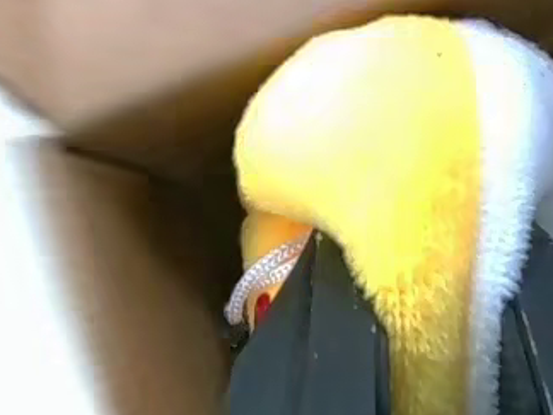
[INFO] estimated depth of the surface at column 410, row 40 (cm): 7
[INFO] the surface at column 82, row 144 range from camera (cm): 10
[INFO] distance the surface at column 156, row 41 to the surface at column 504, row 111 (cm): 5
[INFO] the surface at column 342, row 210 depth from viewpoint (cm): 7
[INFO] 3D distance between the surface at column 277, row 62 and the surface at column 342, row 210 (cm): 3
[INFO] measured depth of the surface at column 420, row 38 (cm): 7
